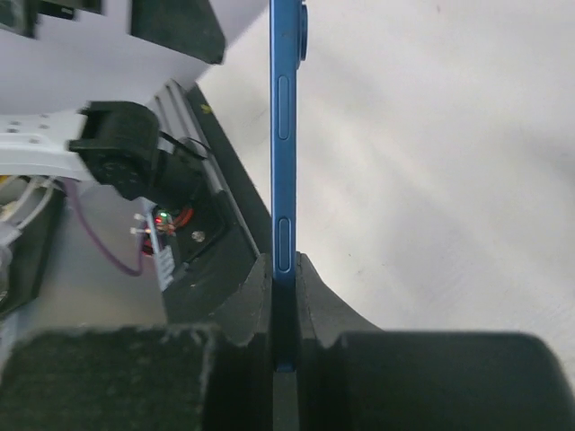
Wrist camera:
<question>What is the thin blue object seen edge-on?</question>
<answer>Phone</answer>
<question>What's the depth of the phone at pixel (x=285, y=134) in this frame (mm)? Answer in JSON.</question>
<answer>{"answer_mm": 106}</answer>
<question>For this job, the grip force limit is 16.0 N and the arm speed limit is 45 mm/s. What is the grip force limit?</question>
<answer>The grip force limit is 16.0 N.</answer>
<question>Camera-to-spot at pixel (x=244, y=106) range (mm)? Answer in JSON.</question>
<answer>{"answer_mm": 489}</answer>
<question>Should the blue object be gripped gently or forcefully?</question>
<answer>Gently</answer>
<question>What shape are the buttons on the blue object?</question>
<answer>They are long, narrow ovals.</answer>
